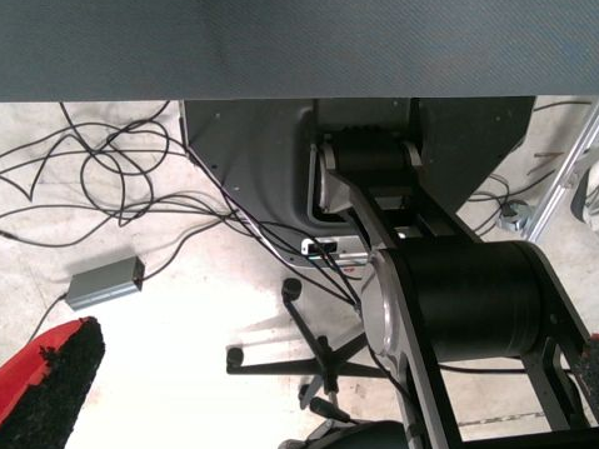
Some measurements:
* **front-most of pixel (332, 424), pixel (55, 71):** Pixel (55, 71)
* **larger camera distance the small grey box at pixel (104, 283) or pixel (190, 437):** Pixel (190, 437)
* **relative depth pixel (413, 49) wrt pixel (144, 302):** -1.31 meters
